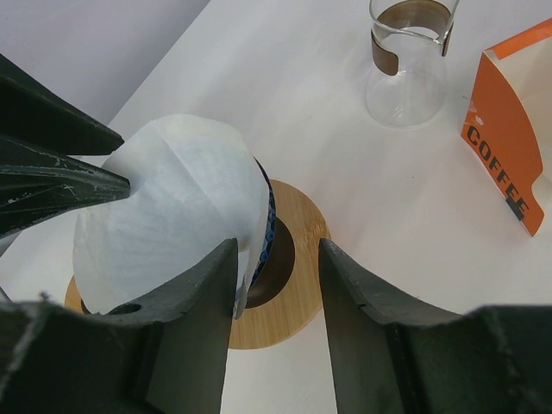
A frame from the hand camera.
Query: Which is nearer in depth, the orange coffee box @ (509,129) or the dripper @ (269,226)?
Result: It's the dripper.
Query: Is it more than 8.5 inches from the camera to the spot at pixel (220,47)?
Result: Yes
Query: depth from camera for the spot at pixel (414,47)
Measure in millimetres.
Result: Roughly 292 millimetres from the viewpoint.
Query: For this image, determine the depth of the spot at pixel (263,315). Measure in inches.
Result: The depth is 8.5 inches.
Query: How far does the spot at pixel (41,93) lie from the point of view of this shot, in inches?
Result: The camera is 5.7 inches from the spot at pixel (41,93).
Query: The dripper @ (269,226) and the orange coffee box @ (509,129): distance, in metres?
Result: approx 0.237 metres
